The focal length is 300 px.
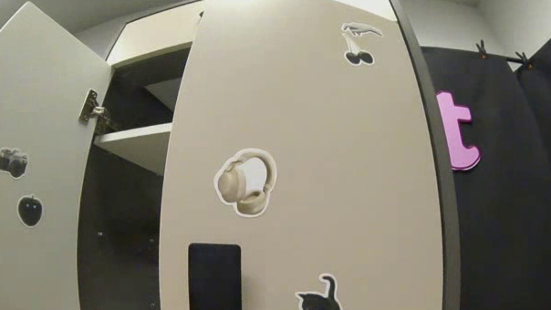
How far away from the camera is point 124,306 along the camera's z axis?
42.3 centimetres

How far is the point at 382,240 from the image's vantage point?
22.2 centimetres

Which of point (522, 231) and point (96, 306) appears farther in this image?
point (522, 231)

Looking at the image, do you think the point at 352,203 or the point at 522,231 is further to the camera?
the point at 522,231

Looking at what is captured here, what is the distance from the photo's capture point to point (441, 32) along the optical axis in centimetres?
142.6

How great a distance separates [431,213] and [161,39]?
1.637 feet

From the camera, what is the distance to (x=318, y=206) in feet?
0.74

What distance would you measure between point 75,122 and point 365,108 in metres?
0.41

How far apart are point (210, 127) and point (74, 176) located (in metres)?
0.28

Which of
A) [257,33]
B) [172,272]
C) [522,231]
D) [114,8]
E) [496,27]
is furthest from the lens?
[114,8]

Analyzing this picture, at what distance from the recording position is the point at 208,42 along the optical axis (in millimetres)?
270

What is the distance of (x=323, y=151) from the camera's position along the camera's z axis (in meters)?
0.24

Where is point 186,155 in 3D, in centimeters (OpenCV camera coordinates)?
(-7.1, -0.1, 22.5)

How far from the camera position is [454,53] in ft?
2.89

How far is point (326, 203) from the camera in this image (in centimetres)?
22.8

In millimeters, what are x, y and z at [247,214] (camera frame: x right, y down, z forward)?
(-22, 51, 216)

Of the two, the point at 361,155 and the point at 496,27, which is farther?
the point at 496,27

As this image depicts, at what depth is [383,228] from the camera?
22.7cm

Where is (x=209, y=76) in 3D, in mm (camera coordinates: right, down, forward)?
(-61, -83, 255)

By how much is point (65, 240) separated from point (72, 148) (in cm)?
15.3

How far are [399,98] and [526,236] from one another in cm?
67.8

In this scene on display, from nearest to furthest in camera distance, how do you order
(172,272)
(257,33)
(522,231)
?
(172,272) → (257,33) → (522,231)

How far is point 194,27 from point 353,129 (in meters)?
0.35
